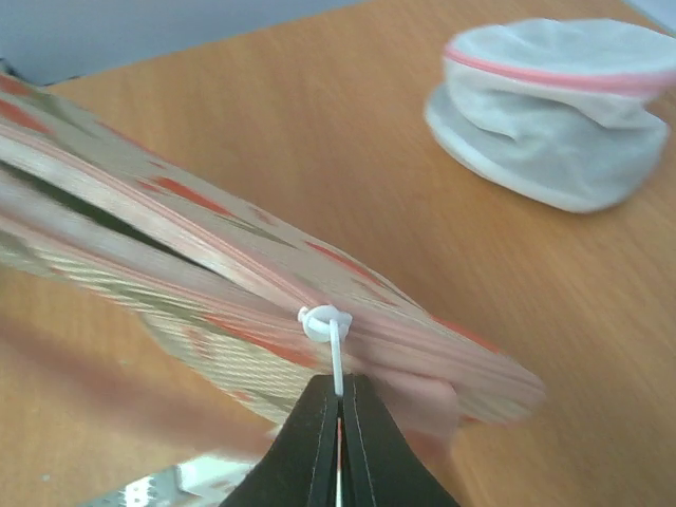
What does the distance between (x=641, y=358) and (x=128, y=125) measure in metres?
0.472

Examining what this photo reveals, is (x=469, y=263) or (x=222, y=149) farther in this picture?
(x=222, y=149)

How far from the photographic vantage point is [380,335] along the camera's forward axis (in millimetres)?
94

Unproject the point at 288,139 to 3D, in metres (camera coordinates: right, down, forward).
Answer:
(-0.042, -0.101, 0.380)

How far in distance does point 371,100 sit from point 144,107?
0.239 metres

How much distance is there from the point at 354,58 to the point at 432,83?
0.092 metres

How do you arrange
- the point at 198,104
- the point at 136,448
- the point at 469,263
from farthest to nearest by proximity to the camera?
the point at 198,104 → the point at 469,263 → the point at 136,448

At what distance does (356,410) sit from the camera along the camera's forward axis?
2.93 inches

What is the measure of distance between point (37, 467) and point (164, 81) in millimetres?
378

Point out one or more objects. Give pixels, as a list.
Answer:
- bra (94, 210)
- white zipper tie (323, 320)

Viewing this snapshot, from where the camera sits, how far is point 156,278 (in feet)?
0.304

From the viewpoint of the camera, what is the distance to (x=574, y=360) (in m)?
0.249

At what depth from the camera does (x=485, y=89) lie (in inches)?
11.08

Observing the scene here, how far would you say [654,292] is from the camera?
0.866 feet

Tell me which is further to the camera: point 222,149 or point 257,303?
point 222,149

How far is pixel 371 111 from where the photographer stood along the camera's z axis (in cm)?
38.7

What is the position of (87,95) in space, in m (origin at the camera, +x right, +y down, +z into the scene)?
(-0.276, -0.172, 0.458)

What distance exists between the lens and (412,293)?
0.936 ft
